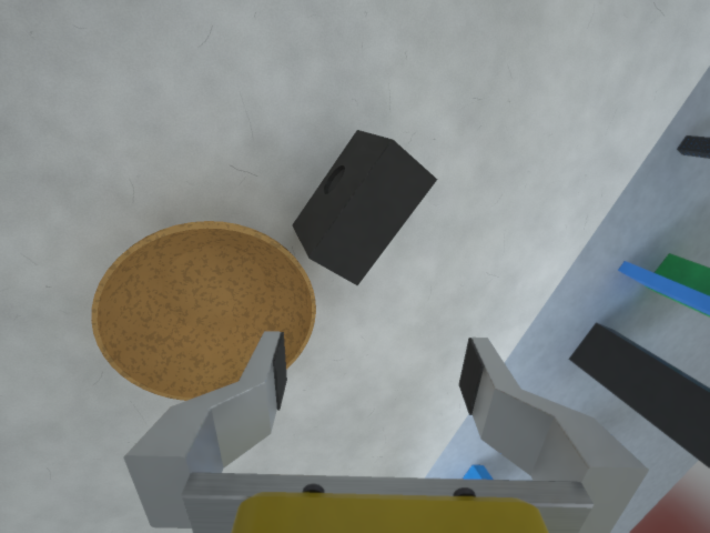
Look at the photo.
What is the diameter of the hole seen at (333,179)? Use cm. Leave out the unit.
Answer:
2.0
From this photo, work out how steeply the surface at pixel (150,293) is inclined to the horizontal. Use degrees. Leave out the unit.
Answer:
43
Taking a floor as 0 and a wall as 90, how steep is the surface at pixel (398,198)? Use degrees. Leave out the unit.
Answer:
0
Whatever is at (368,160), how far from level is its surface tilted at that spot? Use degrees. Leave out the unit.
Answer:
89
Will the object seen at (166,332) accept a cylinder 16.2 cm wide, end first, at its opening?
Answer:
no
